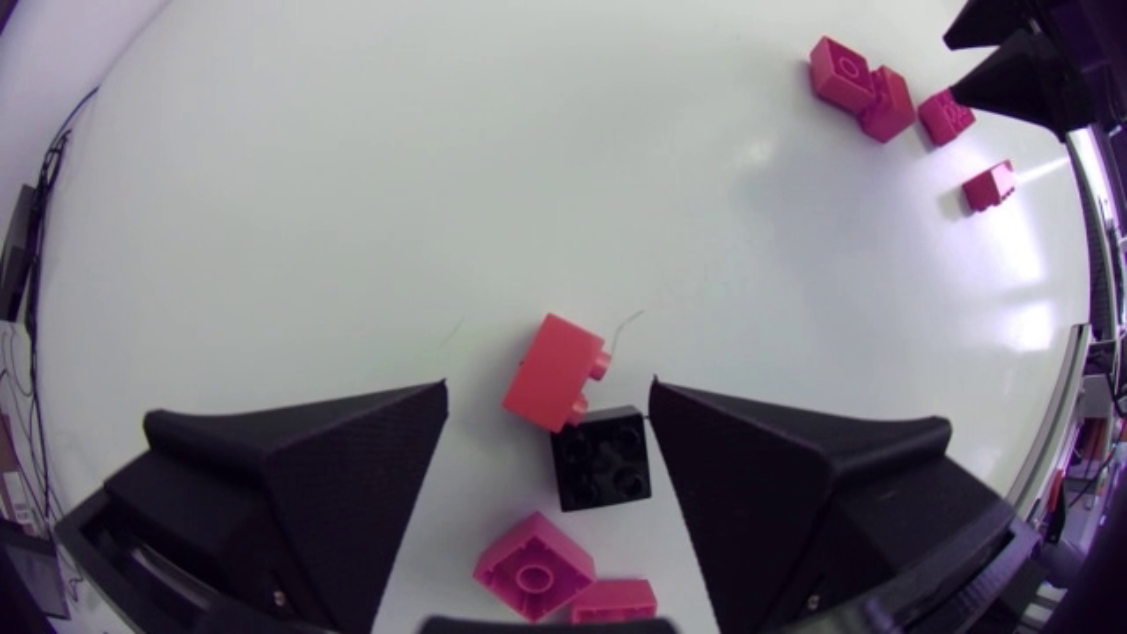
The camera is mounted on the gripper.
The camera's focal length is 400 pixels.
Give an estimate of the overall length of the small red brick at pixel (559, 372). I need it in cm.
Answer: 3.2 cm.
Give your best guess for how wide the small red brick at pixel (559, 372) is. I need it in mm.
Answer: 20 mm.
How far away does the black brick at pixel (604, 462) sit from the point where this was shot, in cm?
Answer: 12.0 cm.
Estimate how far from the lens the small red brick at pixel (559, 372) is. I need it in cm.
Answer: 11.5 cm.
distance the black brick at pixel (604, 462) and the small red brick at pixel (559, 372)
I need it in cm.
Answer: 3.6 cm.
